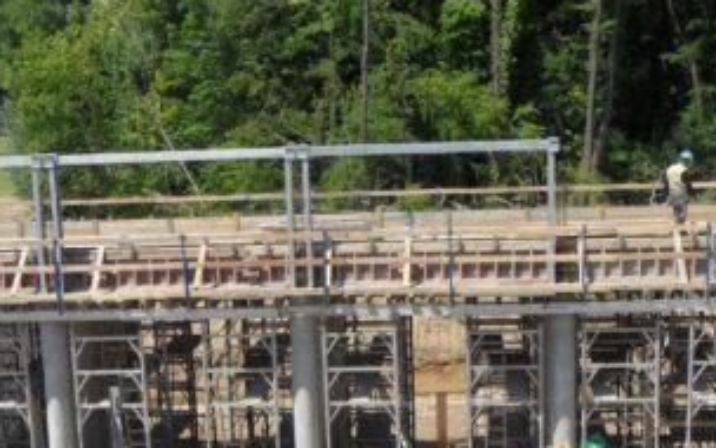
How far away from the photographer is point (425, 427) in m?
22.0

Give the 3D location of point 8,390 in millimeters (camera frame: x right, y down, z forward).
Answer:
(-6242, 2963, 20183)

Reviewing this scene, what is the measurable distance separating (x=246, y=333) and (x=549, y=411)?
5554mm

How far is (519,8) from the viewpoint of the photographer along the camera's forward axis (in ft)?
127

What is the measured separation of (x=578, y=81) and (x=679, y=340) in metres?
21.3

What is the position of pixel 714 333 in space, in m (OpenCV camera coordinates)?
(5.90, 1.82, 18.99)

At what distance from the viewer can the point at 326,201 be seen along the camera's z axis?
3224 centimetres

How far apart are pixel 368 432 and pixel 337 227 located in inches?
152

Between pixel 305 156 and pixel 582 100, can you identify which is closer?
pixel 305 156

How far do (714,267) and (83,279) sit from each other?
10521mm

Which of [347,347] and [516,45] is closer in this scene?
[347,347]

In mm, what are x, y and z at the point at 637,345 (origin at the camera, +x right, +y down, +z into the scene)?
(4814, 2101, 19768)

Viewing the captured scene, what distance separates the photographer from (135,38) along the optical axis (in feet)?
145

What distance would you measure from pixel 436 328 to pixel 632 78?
20.5m

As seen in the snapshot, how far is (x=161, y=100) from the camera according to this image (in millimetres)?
41340

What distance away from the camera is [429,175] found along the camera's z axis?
127ft

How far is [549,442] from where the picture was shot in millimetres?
19035

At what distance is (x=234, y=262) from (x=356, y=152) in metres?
2.78

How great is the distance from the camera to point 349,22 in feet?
129

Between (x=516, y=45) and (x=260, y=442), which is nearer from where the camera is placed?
(x=260, y=442)

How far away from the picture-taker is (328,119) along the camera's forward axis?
38.1 meters
